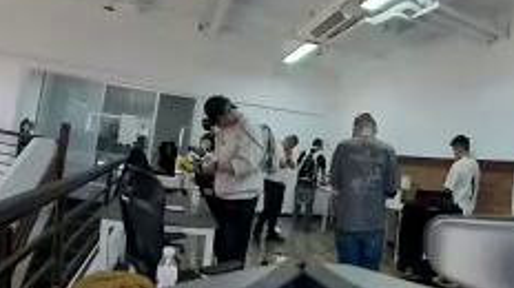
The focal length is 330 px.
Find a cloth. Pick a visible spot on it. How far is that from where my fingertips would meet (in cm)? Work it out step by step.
Where the fingertips would meet: pixel (324, 254), depth ~ 11.0 cm
Cloth: pixel (366, 176), depth ~ 231.3 cm
Ahead = object depth - fingertip depth = 231.3 - 11.0 = 220.3 cm
Right of the fingertips ~ 45.2 cm
Down from the fingertips ~ 47.9 cm
Total distance = sqrt(ahead**2 + right**2 + down**2) = sqrt(220.3**2 + 45.2**2 + 47.9**2) = 229.9 cm
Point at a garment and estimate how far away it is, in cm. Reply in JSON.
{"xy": [464, 180], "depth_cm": 338.9}
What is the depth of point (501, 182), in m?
3.49
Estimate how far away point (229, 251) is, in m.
2.61
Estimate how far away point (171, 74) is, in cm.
595.7
